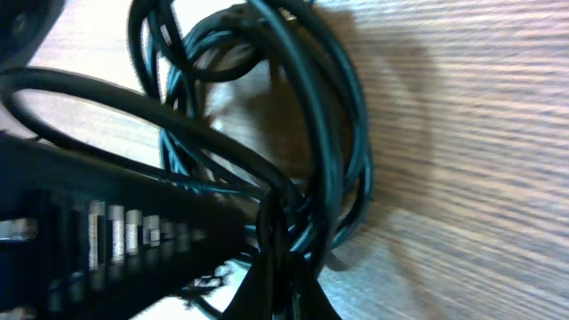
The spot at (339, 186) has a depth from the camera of 0.11 metres.
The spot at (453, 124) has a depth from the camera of 0.10 metres.
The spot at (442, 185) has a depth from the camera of 0.10 metres.
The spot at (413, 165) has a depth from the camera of 0.11 metres.
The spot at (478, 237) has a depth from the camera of 0.10 metres.
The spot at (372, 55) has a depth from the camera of 0.11 metres.
